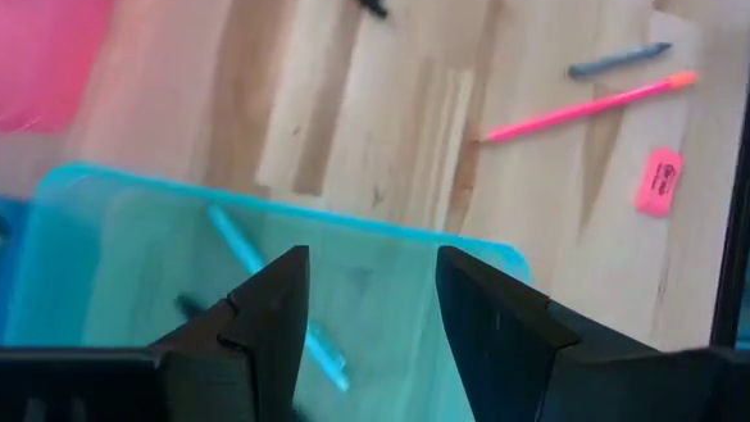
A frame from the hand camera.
Judged from the camera's view, is the sentence 'the grey pen seen at (580, 69) is not on the gripper's left' false or true?
true
Would you agree or disagree with calling it a mistake to say the grey pen seen at (580, 69) is left of the gripper from the camera's view?
agree
